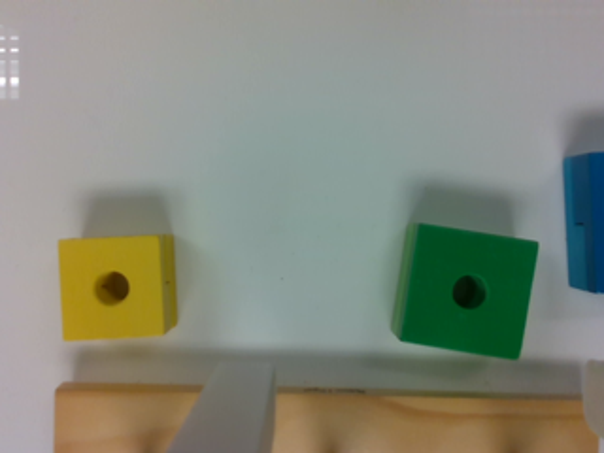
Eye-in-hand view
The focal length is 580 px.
The distance from the camera to point <516, 250> is 28 centimetres.
Looking through the camera, point <225, 44> is about 30 centimetres away.
Point <552, 406> sits 29 centimetres from the camera.
As far as I can tell, point <574, 253> is 30 centimetres from the camera.
Measured from the camera, point <463, 376> is 31 centimetres away.
From the lens, point <170, 431> is about 29 centimetres away.
In this image, the depth of point <131, 55> is roughly 30 centimetres.
The distance from point <552, 406> to point <463, 376> is 4 centimetres.
